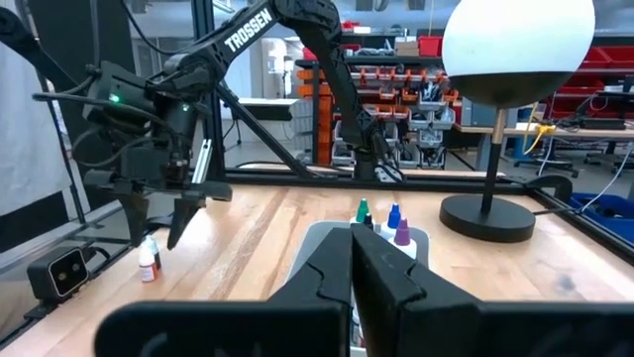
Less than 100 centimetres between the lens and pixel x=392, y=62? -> nope
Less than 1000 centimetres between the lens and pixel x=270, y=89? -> yep
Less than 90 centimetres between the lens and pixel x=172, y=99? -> yep
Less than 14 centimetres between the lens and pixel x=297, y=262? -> nope
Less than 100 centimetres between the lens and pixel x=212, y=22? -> yep
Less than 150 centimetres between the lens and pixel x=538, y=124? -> nope
